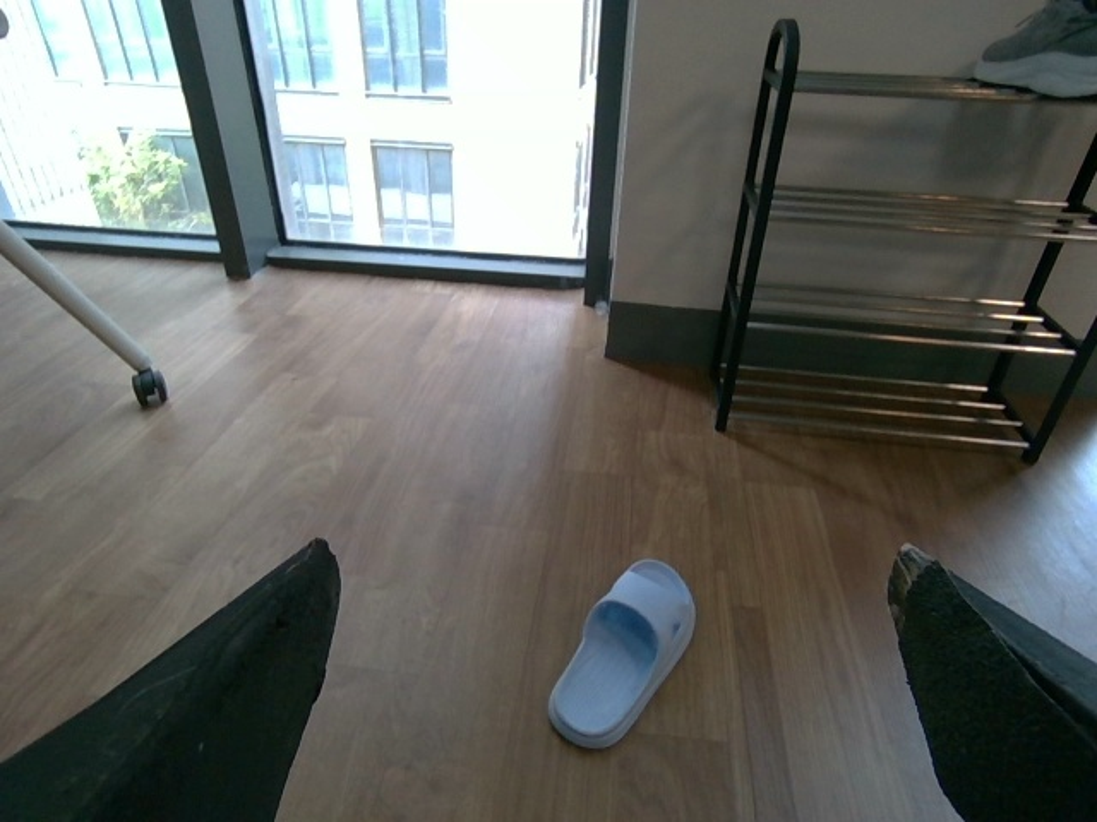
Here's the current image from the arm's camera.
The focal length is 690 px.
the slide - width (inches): 3.5
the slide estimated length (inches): 7.8
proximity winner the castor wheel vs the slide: slide
